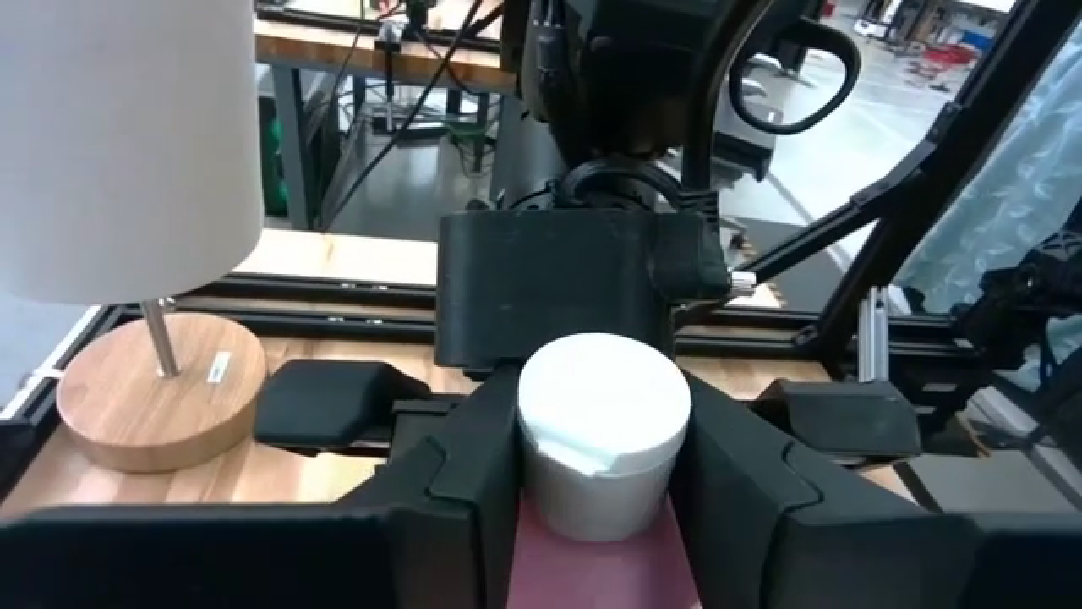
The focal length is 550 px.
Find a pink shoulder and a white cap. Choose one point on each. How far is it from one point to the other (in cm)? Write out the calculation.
Pink shoulder: at (601, 567), depth ≈ 9.0 cm
White cap: at (602, 422), depth ≈ 8.2 cm
Gap across the image ≈ 2.6 cm
Depth gap = 9.0 − 8.2 = 0.8 cm
Straight-line distance = √(gap across the image² + depth gap²) = √(2.6² + 0.8²) = 2.7 cm
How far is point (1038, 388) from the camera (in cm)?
177.0
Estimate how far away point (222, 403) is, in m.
0.418
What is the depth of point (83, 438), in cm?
37.9
